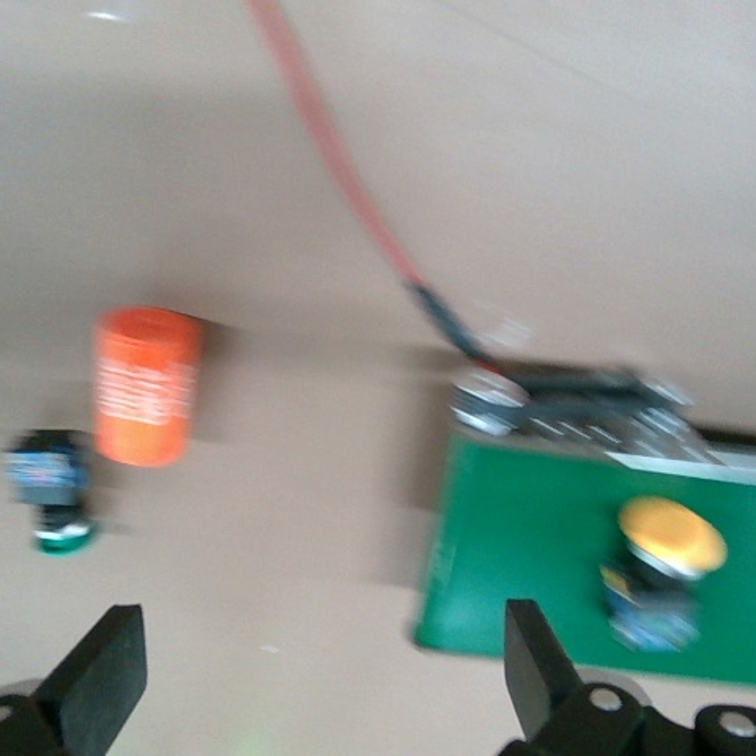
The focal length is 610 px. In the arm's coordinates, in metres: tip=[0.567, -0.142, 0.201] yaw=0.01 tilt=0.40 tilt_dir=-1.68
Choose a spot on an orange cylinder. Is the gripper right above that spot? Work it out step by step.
Orange cylinder: pixel (147, 385)
Going straight down, the gripper lands at: (365, 324)
Error right in the picture ≈ -0.115 m
Error up in the picture ≈ -0.017 m
Picture right, in the arm's axes = (cos(yaw), sin(yaw)) = (cos(0.01), sin(0.01)) = (1.000, 0.010)
Picture up, in the arm's axes = (-sin(yaw), cos(yaw)) = (-0.010, 1.000)
Move = error right × picture right + error up × picture up = -0.115 × (1.000, 0.010) + (-0.017) × (-0.010, 1.000) = (-0.115, -0.018) m
Goal = tip + move = (0.567, -0.142) + (-0.115, -0.018) = (0.452, -0.160) m
Length of the move = √((-0.115)² + (-0.018)²) = 0.116 m
Lined up (within 0.02 m)? 0.116 ≥ 0.02, so no
